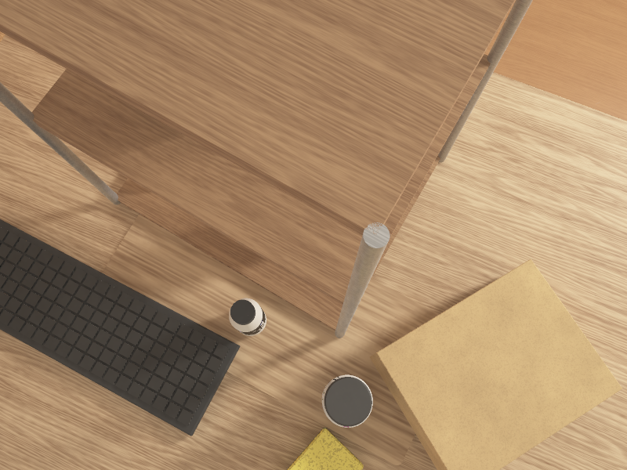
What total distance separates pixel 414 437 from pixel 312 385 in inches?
5.93

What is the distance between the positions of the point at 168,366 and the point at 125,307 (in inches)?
4.07

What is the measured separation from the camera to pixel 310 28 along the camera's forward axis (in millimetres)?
313

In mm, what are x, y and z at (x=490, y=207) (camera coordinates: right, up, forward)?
(259, 41, 828)

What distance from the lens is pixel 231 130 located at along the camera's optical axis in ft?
0.975

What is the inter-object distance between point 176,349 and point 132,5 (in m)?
0.530

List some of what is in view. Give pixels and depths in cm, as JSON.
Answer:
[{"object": "box", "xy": [494, 374], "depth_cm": 67.1}, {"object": "keyboard", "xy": [109, 331], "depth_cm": 76.9}]

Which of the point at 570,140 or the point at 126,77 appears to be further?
the point at 570,140

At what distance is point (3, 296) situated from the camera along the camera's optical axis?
0.780 metres

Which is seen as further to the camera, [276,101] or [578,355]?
[578,355]

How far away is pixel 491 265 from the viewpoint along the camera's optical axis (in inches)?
31.71

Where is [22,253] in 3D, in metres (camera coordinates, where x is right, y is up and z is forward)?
(-0.411, -0.026, 0.799)

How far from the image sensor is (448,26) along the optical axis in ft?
1.025

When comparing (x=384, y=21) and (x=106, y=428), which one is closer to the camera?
(x=384, y=21)

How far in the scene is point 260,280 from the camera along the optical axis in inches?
30.95

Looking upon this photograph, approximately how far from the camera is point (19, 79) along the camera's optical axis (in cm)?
89.1

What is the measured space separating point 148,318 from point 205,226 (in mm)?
149

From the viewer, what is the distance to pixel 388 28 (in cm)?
31.2
